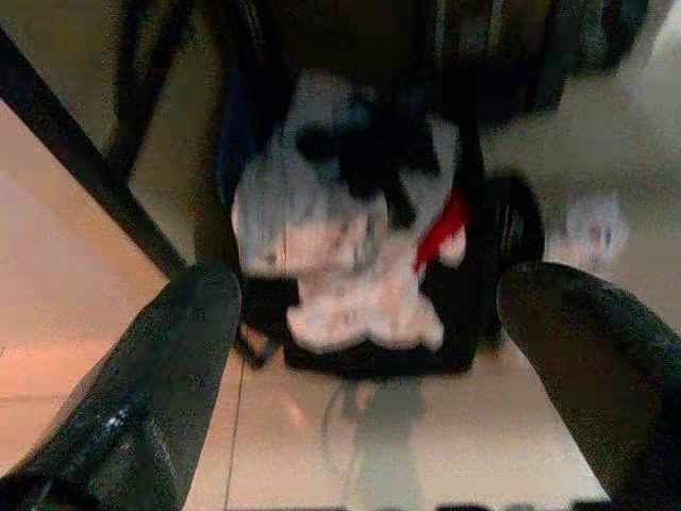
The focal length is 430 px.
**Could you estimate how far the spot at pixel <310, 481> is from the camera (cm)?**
67 centimetres

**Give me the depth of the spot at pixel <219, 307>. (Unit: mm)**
89 millimetres

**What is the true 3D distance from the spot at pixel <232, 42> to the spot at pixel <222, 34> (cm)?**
4 centimetres

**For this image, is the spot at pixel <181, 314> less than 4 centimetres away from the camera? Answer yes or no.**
no

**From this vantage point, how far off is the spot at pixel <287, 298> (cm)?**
64 centimetres

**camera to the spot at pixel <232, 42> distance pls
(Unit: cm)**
78 centimetres

